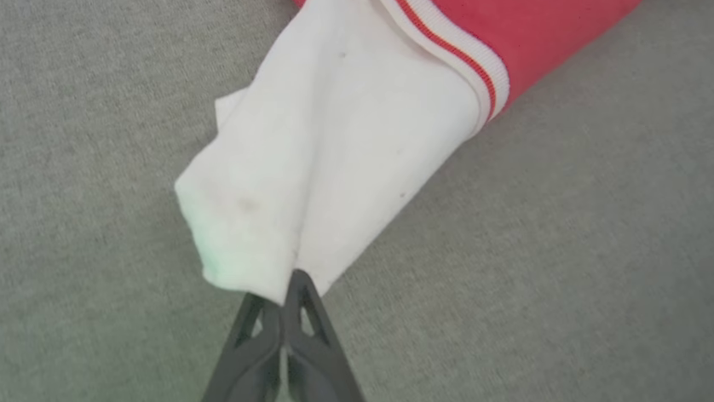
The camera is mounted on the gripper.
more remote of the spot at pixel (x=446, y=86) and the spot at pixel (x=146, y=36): spot at pixel (x=146, y=36)
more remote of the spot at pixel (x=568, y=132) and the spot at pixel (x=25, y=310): spot at pixel (x=568, y=132)
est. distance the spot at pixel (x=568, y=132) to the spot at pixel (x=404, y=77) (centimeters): 9.7
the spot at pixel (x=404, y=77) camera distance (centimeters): 16.6
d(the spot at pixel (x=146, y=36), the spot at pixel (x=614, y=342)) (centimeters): 25.5
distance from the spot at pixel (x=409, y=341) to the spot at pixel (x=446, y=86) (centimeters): 10.0
